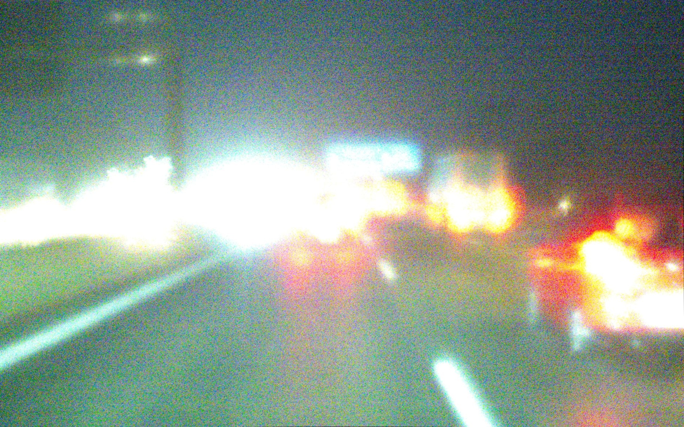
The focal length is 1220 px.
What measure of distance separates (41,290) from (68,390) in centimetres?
700

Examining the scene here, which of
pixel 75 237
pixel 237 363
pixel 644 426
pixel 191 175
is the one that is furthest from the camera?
pixel 191 175

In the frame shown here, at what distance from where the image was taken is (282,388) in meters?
9.78

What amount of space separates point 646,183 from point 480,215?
5395 centimetres

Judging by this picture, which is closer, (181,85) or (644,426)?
(644,426)

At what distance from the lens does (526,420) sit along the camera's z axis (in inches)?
327

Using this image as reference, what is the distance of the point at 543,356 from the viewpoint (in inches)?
452

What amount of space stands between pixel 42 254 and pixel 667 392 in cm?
982

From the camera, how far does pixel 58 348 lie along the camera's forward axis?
12.4 metres

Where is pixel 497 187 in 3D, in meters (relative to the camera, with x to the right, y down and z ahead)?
(8.14, -1.13, 63.03)

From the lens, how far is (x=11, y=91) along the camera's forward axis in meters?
40.7

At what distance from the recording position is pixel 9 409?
8678 mm

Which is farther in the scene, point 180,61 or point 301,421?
point 180,61

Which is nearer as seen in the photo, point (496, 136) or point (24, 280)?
point (24, 280)

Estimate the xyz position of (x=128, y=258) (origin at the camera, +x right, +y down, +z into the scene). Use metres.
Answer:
(-3.95, 0.92, 22.81)

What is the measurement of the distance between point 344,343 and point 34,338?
316 centimetres

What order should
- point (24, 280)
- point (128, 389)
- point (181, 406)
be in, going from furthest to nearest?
point (24, 280) → point (128, 389) → point (181, 406)

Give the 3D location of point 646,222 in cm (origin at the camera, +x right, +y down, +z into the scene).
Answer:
(244, 10, 972)

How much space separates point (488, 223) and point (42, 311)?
160 feet

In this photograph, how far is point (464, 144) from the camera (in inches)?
2484

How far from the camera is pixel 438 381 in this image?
391 inches

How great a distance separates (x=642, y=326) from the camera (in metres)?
9.43

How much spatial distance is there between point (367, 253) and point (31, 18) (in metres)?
14.7
